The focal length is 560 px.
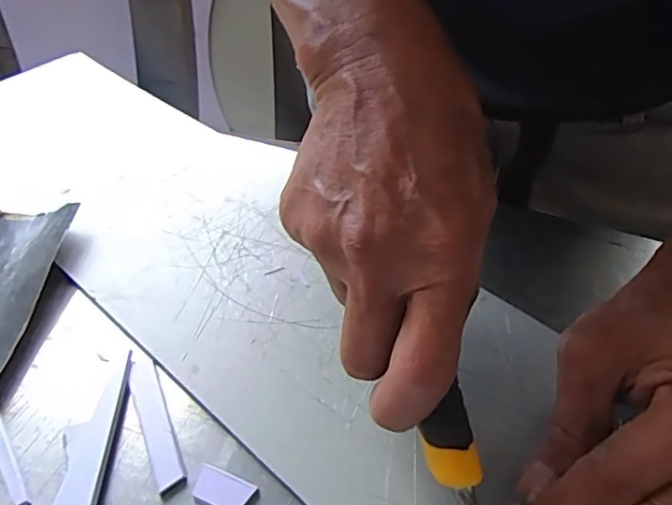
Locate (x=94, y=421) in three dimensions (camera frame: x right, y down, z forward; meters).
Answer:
(-0.102, 0.071, 0.245)

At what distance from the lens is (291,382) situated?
25.8cm

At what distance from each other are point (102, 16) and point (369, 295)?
3.802 ft

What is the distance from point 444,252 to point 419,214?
0.015 meters

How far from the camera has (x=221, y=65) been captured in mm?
1039

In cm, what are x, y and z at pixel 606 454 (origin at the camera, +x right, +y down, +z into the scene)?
(9.3, 6.9, 19.6)

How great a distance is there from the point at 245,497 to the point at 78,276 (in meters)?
0.154

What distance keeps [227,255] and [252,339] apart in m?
0.059

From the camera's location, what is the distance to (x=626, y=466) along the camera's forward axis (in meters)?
0.188

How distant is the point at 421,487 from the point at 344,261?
97mm

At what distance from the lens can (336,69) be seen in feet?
0.710

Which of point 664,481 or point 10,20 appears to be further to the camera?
point 10,20

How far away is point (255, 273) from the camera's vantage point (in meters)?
0.304

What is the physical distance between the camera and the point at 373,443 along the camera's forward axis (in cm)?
23.8

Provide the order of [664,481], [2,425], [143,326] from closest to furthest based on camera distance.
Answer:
[664,481] → [2,425] → [143,326]

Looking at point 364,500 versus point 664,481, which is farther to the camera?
point 364,500

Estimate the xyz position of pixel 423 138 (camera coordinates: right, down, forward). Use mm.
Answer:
(31, -40, 196)

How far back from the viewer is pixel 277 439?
0.240 metres

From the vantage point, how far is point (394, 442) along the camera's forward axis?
237mm

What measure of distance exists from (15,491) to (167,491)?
6.0 centimetres

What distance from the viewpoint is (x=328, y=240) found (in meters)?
0.204

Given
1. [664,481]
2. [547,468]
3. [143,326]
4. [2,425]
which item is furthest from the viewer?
[143,326]
